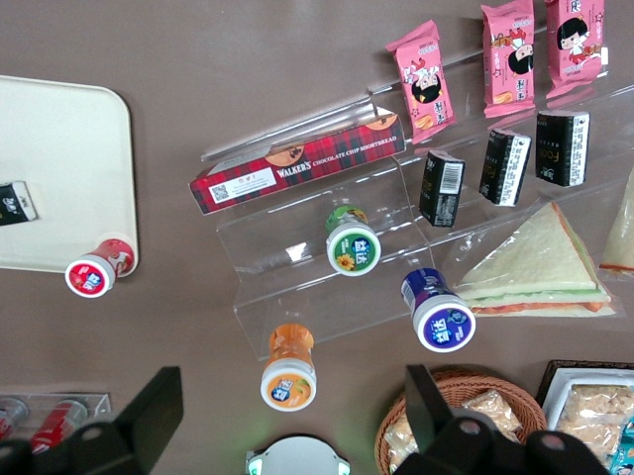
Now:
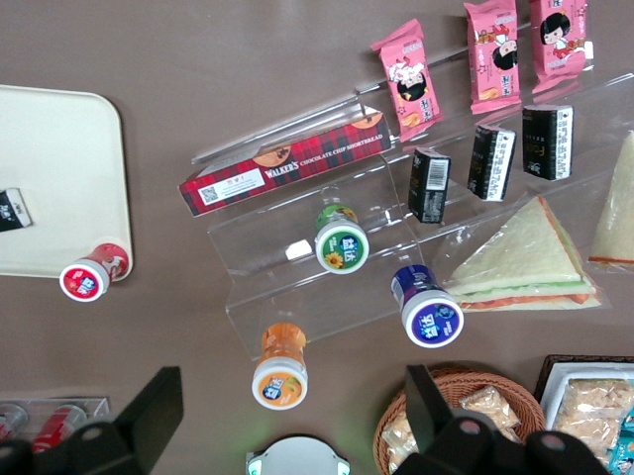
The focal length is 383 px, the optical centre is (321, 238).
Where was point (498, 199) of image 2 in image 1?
[511, 204]
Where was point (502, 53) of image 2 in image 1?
[518, 57]
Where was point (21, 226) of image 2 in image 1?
[26, 219]
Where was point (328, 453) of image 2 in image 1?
[329, 453]
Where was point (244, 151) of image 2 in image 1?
[254, 150]
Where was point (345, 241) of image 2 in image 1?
[357, 244]
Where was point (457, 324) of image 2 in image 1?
[469, 329]
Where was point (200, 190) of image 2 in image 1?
[211, 188]
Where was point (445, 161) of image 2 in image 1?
[459, 165]
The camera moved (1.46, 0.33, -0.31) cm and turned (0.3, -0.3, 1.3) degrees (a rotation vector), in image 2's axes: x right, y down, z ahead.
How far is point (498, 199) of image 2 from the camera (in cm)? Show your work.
In image 1: (511, 204)
Lens distortion: small
Corrected for the turn = (511, 204) rotated by (-0.3, 0.3, -1.3) degrees = (513, 202)
Parallax in x = 513 - 498 = 15 px
Pixels from centre = 513 - 321 = 192 px
Depth = (focal length * move right - pixels from centre * move ahead) / parallax = (383 * 1.46 - 192 * (-0.31)) / 15 = (559.18 - (-59.52)) / 15 = 618.7 / 15 = 41.2 cm
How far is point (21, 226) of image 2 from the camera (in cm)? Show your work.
In image 1: (26, 219)
Lens distortion: small
Corrected for the turn = (26, 219) rotated by (-0.3, 0.3, -1.3) degrees = (29, 228)
Parallax in x = 29 - 21 = 8 px, too small to triangulate
Depth by eye ≈ 52.2 cm
